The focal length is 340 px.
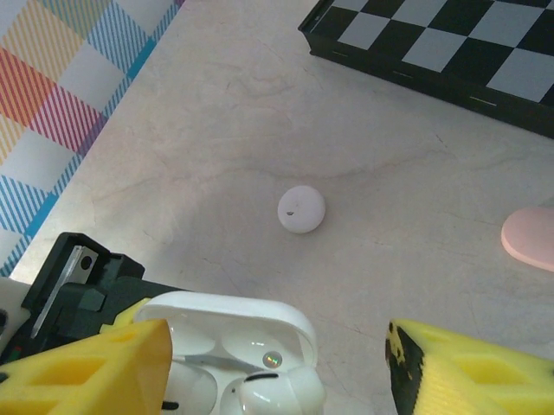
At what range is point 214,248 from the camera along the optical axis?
0.393 metres

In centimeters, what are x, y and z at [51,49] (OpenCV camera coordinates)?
(-35.5, -25.5, 53.9)

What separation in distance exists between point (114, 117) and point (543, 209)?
59.9 centimetres

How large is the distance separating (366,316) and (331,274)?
0.049m

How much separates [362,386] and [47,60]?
637 millimetres

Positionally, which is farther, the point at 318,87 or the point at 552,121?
the point at 318,87

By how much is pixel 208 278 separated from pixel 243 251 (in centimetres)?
5.2

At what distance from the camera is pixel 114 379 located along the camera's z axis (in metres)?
0.063

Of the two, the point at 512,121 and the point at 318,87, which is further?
the point at 318,87

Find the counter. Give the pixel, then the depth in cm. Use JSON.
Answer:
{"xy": [260, 112], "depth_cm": 43.3}

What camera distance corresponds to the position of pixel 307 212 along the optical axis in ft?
1.103

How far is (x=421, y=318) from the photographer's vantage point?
0.905ft

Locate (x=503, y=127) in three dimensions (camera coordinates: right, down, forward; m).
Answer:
(0.204, -0.072, 0.298)

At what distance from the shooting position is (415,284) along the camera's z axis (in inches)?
11.29

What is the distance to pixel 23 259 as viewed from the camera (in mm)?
558

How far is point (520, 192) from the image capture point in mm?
275

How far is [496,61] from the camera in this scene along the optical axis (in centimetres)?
27.9

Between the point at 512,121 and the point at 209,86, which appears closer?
the point at 512,121
